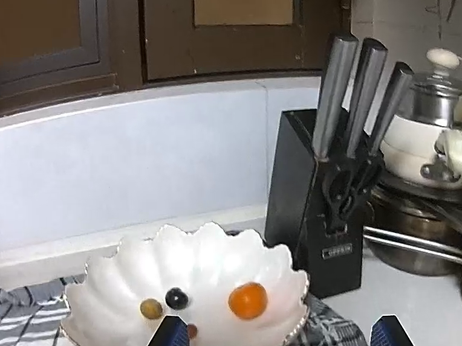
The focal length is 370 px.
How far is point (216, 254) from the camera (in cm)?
51.3
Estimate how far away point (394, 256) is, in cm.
54.2
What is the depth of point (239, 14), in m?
0.537
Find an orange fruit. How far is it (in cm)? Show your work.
Pixel: (249, 301)
Opposite edges: (230, 307), (266, 295)
Size in pixels = √((266 - 230)² + (307 - 295)²) = 38 px
Actual size ≈ 4.6 cm
Depth = focal length × actual size / size in pixels = 370 × 4.6 / 38 = 44.8 cm
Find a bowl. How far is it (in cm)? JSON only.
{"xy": [205, 262], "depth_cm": 51.1}
